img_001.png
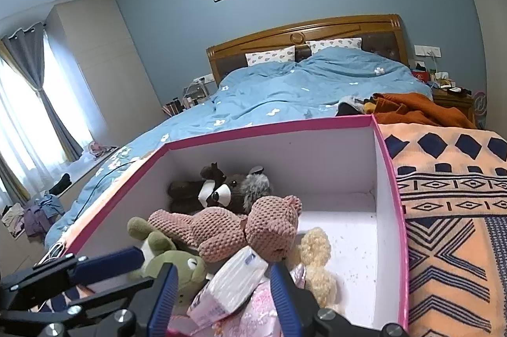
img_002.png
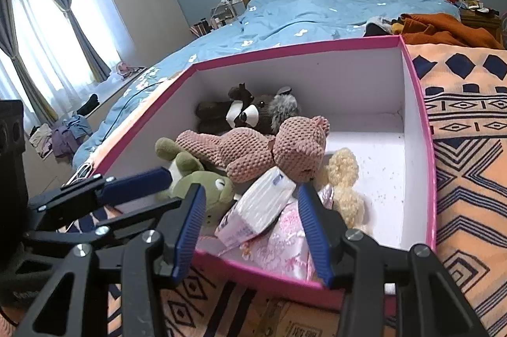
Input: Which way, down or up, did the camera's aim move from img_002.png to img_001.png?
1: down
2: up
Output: 2
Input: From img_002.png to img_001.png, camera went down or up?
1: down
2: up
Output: 2
